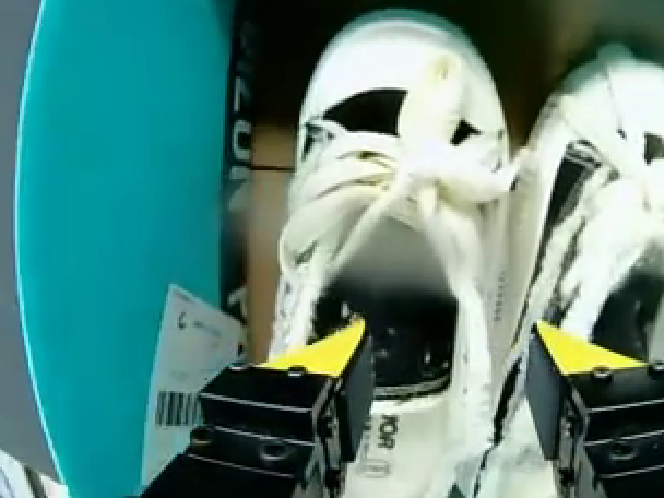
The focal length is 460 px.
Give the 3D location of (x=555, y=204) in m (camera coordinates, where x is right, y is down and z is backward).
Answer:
(0.093, -0.017, -0.176)

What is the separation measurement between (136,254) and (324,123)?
0.283ft

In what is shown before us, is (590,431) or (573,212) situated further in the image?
(573,212)

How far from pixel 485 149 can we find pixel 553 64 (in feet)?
0.299

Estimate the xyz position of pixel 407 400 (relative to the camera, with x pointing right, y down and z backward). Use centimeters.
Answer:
(2.6, 5.9, -17.0)

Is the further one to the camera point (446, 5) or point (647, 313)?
point (446, 5)

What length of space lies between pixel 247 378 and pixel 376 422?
143 millimetres

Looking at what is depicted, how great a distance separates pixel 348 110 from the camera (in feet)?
0.559

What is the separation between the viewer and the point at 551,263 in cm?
16.8

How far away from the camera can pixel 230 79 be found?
19.6cm

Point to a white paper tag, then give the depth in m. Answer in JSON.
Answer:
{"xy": [191, 368], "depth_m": 0.183}

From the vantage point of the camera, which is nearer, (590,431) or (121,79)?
(590,431)

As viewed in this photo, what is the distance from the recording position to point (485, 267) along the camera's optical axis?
0.524 feet

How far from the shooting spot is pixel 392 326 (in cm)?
17.0

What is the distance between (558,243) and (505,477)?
0.115m

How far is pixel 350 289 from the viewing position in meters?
0.165

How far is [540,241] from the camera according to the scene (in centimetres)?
18.2

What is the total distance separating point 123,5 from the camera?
4.58 inches
